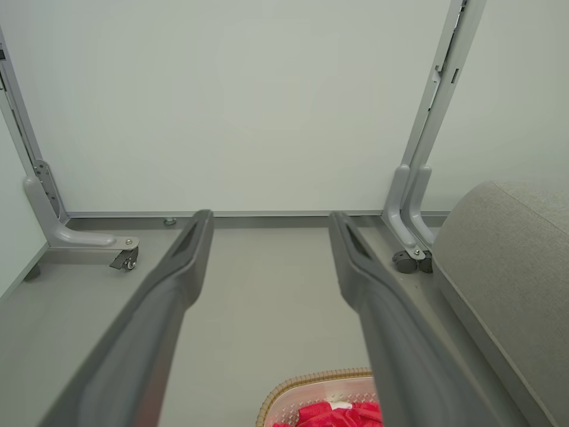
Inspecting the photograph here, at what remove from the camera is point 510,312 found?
502 mm

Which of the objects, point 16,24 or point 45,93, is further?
point 45,93

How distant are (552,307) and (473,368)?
9.44 inches

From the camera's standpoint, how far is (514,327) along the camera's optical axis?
1.622 ft

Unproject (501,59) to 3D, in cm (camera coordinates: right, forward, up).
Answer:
(53.3, 71.3, 37.7)

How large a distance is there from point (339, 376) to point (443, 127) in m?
0.690

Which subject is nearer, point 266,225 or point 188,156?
point 188,156

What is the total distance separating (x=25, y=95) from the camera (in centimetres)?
57.3

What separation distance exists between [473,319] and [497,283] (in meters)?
0.101

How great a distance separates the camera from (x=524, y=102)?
79.0cm

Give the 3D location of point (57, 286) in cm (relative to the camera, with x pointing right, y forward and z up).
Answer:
(-54.6, 65.0, -17.8)

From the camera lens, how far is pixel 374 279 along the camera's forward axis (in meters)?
0.080

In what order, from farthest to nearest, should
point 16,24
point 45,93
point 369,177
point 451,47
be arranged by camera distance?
1. point 369,177
2. point 451,47
3. point 45,93
4. point 16,24

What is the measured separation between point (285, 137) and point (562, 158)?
87.7cm

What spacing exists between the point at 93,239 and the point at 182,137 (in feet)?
1.092

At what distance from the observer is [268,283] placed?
2.419 feet

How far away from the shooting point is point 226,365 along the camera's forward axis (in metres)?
0.560

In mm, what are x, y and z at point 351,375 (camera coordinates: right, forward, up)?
(96, 424, -231)

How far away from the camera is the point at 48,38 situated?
0.525 metres

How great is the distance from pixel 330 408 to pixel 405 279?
18.08 inches

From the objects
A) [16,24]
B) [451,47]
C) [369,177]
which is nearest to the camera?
[16,24]

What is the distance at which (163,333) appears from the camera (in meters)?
0.068

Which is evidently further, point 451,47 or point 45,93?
point 451,47
